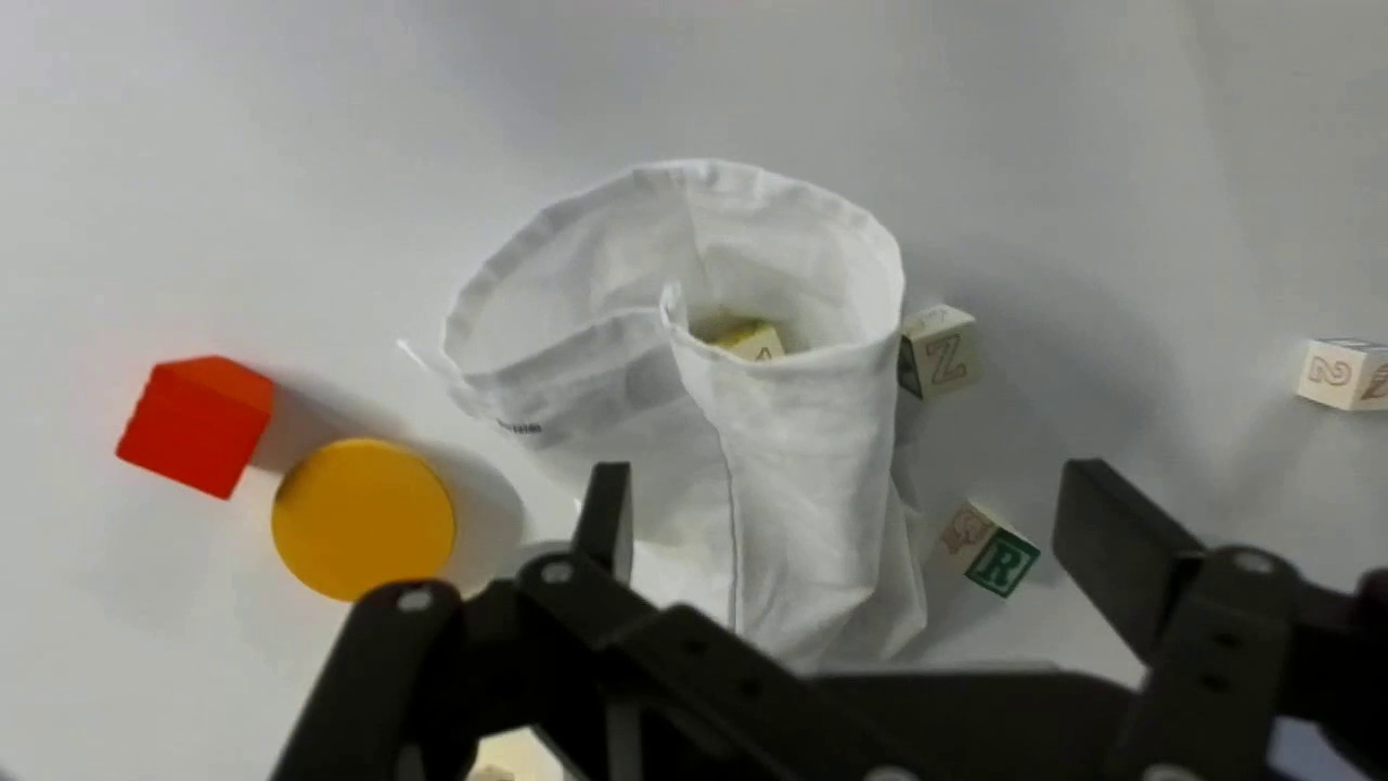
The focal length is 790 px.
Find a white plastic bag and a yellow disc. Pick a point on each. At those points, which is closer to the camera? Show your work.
White plastic bag: pixel (802, 457), depth ≈ 27.5 cm
Yellow disc: pixel (363, 517), depth ≈ 32.7 cm
Comparison: 27.5 < 32.7
Answer: white plastic bag
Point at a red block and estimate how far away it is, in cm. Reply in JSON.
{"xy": [195, 423], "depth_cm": 29.2}
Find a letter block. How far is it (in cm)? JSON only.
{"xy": [756, 343], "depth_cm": 31.8}
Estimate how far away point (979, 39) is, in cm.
33.0
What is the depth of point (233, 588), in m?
0.349
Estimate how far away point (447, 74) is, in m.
0.301
